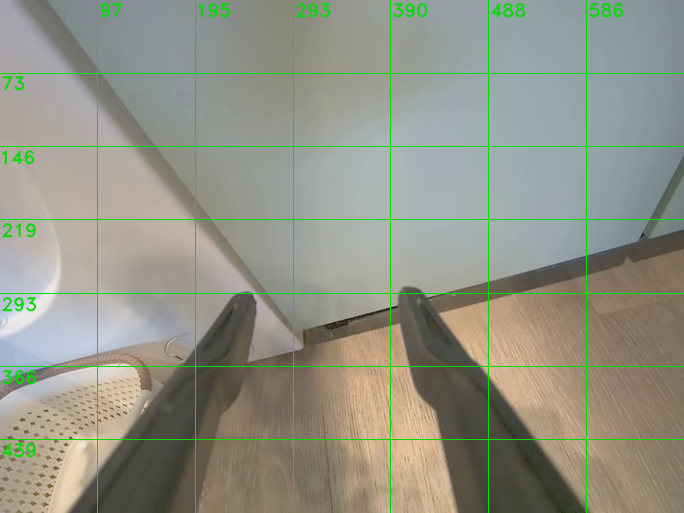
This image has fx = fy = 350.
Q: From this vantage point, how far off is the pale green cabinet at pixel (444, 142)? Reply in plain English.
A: 26.2 cm, roughly.
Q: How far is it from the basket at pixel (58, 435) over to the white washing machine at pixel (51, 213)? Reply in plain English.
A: About 44.3 cm.
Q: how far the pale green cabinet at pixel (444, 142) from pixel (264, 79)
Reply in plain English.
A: It's about 13.7 cm.
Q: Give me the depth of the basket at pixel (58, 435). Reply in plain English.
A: 49.6 cm or so.
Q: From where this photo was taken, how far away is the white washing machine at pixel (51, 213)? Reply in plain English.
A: 25.3 cm.
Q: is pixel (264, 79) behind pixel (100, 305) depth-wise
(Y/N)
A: N
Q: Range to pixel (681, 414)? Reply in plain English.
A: About 36.4 cm from the camera.
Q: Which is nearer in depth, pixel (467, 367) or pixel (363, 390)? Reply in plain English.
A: Pixel (467, 367), by the look of it.
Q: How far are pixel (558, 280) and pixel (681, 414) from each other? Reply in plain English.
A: About 19.6 cm, straight-line.
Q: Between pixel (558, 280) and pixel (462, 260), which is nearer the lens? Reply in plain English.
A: Pretty sure it's pixel (462, 260).
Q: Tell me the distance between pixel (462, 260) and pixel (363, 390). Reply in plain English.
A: Looks like 21.7 cm.
